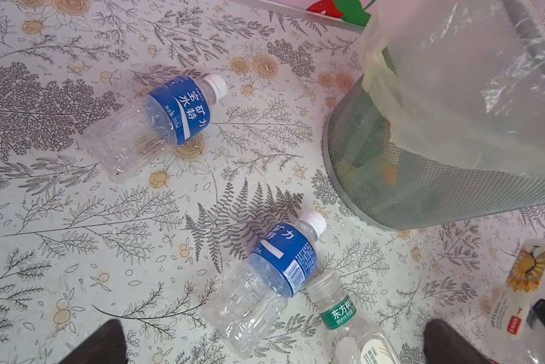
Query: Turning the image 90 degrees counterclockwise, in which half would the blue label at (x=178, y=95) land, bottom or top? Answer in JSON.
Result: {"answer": "bottom"}
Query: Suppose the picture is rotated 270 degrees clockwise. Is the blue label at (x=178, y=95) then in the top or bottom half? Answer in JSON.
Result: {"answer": "bottom"}
